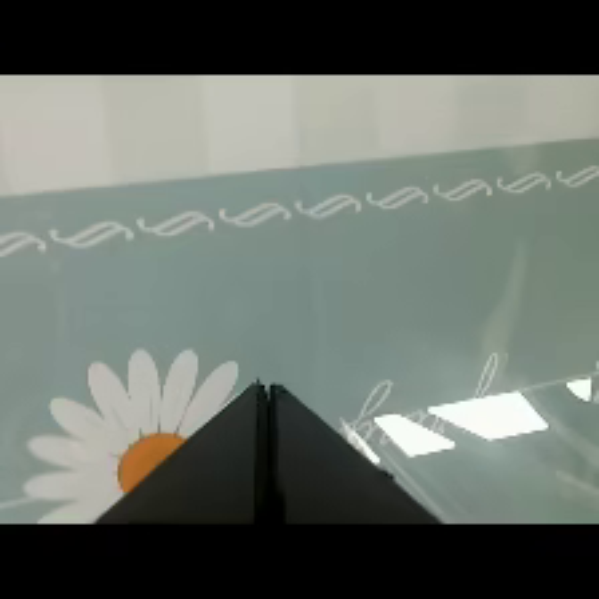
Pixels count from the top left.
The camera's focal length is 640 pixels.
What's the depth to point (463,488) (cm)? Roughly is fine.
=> 37 cm.
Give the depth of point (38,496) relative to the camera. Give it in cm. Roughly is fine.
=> 29 cm.
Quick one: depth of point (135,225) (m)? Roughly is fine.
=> 0.27 m.
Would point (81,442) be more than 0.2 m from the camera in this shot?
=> Yes.
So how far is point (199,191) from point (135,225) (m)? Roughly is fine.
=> 0.03 m.
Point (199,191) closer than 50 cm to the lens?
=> Yes.
